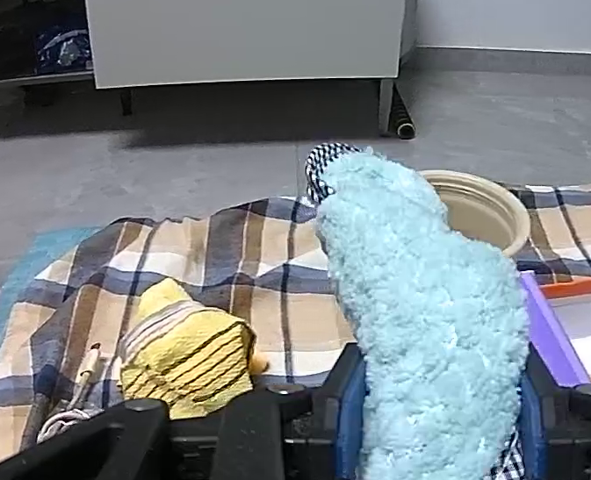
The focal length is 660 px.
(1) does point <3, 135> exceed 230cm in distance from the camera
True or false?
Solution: False
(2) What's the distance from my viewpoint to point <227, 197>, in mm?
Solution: Its depth is about 1275mm.
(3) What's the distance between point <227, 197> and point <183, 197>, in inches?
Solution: They're about 3.5in apart.
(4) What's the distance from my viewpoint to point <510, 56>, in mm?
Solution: Approximately 1719mm.
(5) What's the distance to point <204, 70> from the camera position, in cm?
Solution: Somewhere near 123.1cm.
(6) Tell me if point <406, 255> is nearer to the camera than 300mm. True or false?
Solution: True
